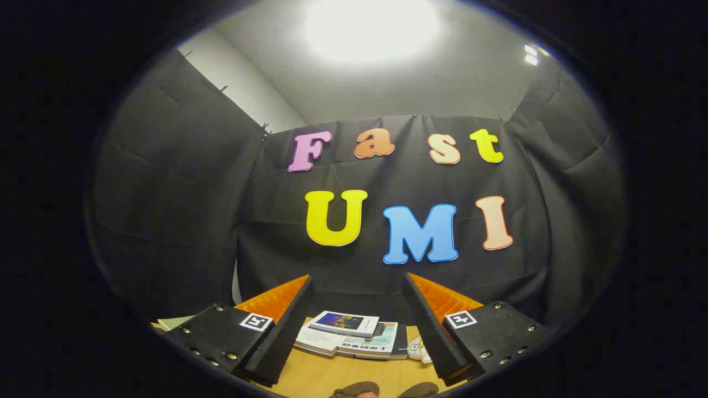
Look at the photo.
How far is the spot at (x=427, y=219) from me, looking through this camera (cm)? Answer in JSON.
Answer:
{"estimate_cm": 80}
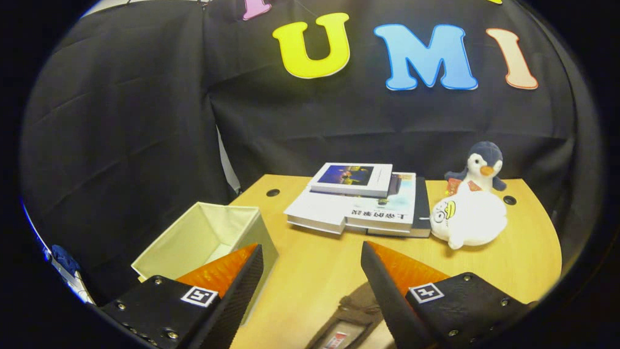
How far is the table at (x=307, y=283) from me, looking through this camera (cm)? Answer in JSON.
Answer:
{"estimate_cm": 37}
